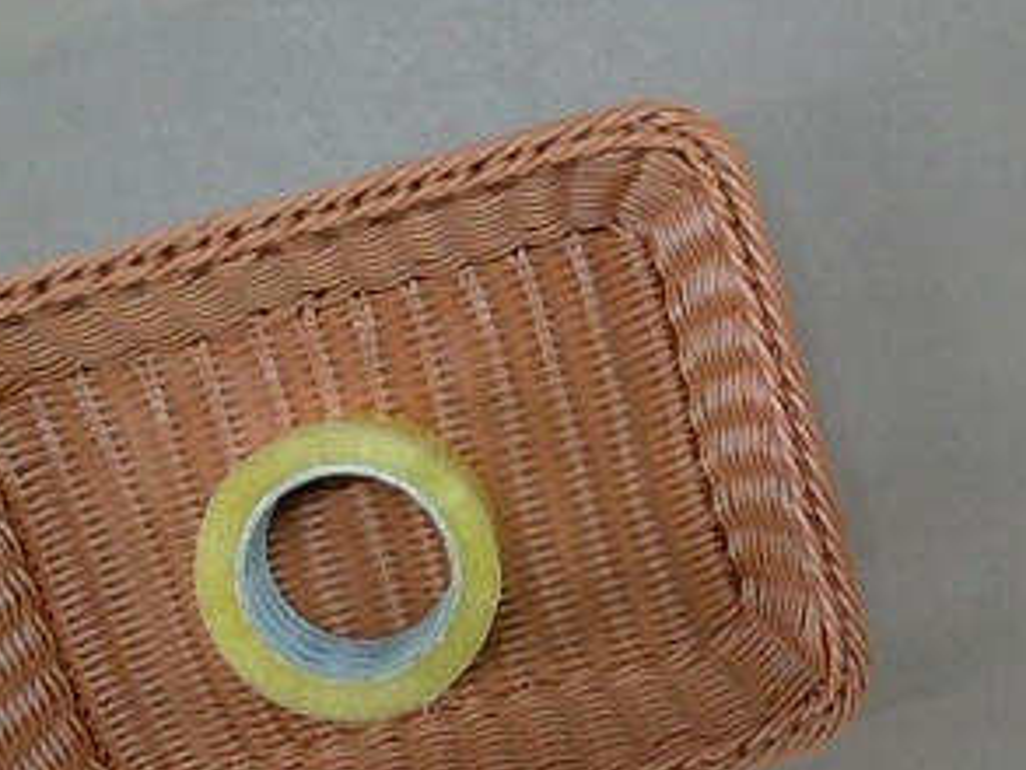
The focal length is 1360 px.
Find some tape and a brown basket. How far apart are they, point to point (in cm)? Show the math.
Tape: pixel (327, 673), depth ≈ 50.4 cm
Brown basket: pixel (551, 295), depth ≈ 52.9 cm
Gap in the image plane ≈ 16.6 cm
Depth gap = 52.9 - 50.4 = 2.5 cm
Distance = √(gap in the image plane² + depth gap²) = √(16.6² + 2.5²) = 16.8 cm
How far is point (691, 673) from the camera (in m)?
0.540
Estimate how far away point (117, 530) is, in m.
0.540
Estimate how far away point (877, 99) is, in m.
0.525
